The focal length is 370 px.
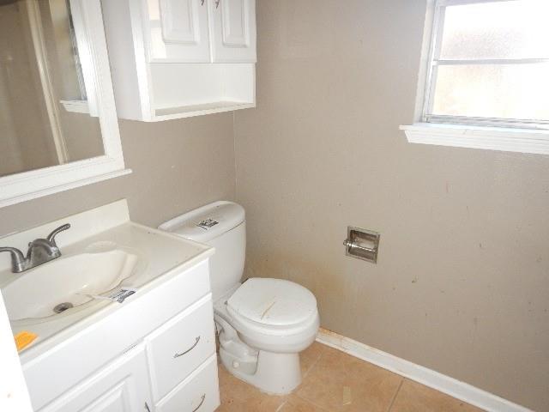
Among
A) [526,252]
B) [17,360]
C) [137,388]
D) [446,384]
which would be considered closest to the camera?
[17,360]

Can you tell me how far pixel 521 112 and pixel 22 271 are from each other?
1809 mm

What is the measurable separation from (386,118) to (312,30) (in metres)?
0.50

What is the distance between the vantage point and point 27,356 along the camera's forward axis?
0.85 metres

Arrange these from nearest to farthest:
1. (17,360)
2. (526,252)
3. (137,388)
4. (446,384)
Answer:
(17,360) < (137,388) < (526,252) < (446,384)

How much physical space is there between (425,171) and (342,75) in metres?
0.53

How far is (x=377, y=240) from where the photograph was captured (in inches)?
68.2

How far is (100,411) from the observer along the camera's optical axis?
3.48ft

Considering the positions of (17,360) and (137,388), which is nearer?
(17,360)

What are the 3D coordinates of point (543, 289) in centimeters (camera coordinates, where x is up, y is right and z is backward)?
(-32, 102, -141)

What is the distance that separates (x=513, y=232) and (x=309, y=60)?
42.8 inches

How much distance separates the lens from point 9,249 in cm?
112

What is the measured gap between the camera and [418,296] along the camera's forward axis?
1701 mm

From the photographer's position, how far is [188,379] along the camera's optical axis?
4.49 feet

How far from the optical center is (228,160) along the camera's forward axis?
6.54ft

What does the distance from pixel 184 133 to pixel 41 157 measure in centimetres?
62

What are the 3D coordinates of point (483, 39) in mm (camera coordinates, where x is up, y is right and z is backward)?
(624, 786, -1402)

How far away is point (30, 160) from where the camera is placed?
118 cm

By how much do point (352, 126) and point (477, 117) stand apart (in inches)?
19.2

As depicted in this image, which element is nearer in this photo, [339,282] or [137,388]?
[137,388]

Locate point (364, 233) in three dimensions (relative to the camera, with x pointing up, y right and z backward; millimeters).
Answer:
(-128, 424, -1764)

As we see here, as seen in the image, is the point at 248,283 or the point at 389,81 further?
the point at 248,283

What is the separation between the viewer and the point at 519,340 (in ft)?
4.97
